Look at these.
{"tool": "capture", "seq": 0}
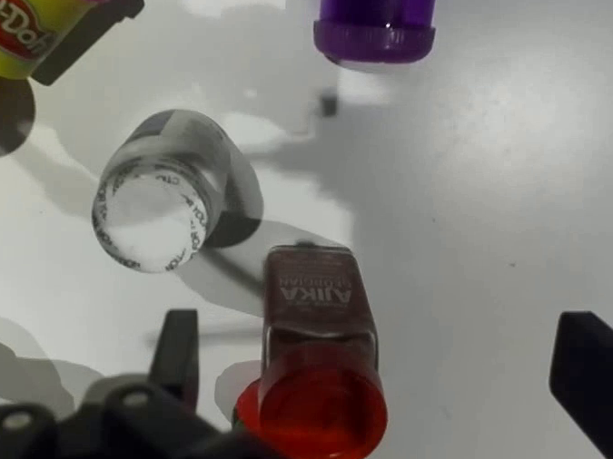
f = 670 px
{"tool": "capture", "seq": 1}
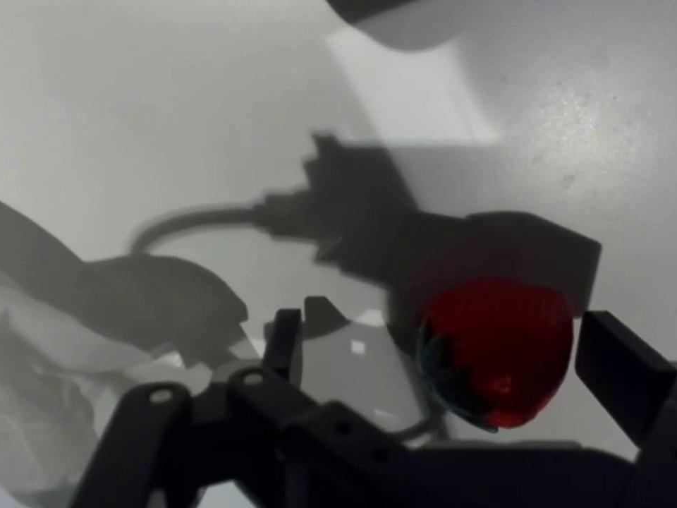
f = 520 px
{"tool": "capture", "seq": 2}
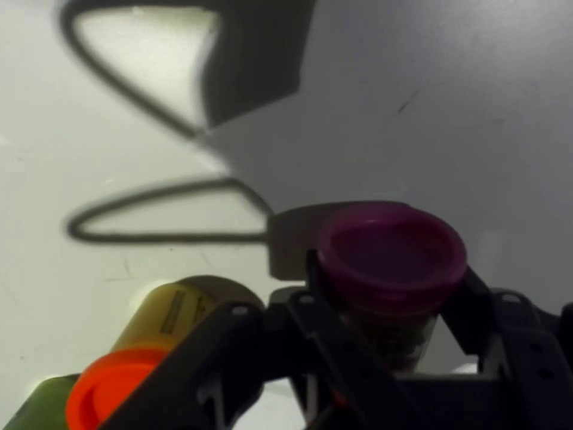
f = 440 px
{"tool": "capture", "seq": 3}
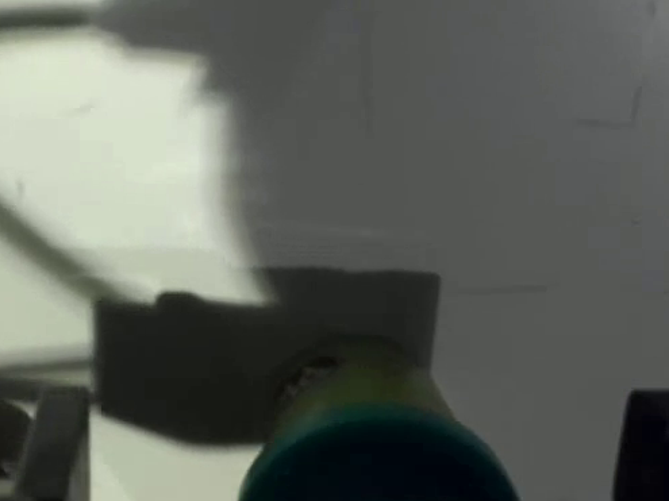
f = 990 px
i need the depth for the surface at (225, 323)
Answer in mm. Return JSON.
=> {"estimate_mm": 221}
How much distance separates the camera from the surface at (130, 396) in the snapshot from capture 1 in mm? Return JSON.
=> {"estimate_mm": 107}
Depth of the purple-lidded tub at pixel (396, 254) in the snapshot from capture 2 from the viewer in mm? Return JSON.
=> {"estimate_mm": 156}
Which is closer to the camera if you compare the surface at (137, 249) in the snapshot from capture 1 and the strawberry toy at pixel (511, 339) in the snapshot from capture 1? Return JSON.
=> {"estimate": "strawberry toy at pixel (511, 339) in the snapshot from capture 1"}
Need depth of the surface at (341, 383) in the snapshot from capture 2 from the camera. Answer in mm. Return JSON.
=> {"estimate_mm": 84}
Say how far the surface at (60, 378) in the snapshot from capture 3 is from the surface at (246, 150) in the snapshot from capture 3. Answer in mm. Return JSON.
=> {"estimate_mm": 69}
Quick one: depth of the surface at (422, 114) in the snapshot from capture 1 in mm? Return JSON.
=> {"estimate_mm": 157}
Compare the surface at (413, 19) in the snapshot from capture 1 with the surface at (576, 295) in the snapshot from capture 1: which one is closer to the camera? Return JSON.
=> {"estimate": "surface at (413, 19) in the snapshot from capture 1"}
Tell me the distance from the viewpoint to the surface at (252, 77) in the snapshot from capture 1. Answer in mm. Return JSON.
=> {"estimate_mm": 156}
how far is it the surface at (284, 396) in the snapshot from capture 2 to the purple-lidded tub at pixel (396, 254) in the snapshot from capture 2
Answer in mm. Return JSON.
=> {"estimate_mm": 107}
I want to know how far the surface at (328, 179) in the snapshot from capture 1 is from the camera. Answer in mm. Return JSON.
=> {"estimate_mm": 166}
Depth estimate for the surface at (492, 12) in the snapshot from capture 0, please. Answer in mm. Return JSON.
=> {"estimate_mm": 283}
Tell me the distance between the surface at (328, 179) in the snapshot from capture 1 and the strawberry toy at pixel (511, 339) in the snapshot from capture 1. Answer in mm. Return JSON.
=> {"estimate_mm": 74}
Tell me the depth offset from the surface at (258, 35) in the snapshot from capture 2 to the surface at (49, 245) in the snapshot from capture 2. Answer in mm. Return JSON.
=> {"estimate_mm": 35}
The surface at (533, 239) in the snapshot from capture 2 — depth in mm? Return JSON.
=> {"estimate_mm": 180}
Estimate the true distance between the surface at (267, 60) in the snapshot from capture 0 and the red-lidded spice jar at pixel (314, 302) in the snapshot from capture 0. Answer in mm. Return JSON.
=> {"estimate_mm": 107}
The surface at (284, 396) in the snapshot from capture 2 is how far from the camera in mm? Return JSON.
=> {"estimate_mm": 218}
